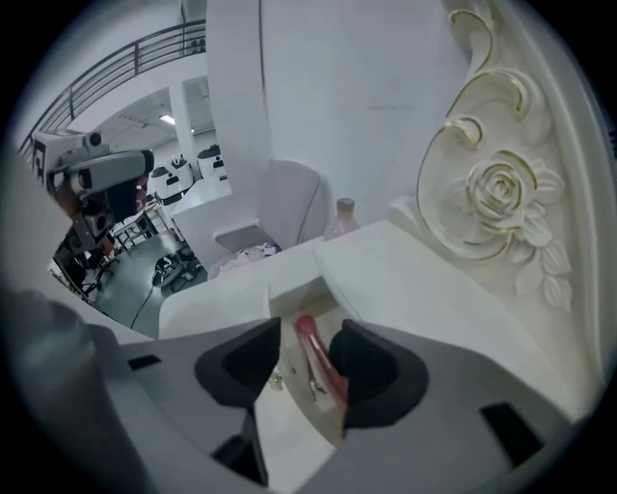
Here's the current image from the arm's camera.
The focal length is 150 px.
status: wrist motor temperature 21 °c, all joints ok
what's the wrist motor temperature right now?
the wrist motor is at 21 °c.

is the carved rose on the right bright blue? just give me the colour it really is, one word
white

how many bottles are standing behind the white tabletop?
there's one bottle there.

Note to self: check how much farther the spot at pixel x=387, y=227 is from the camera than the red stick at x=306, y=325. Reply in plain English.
The depth gap between the red stick at x=306, y=325 and the farther spot at pixel x=387, y=227 is 2.8 centimetres.

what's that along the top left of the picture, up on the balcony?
it's a metal railing.

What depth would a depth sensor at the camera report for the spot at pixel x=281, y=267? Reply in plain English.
The spot at pixel x=281, y=267 sits 27.2 centimetres from the camera.

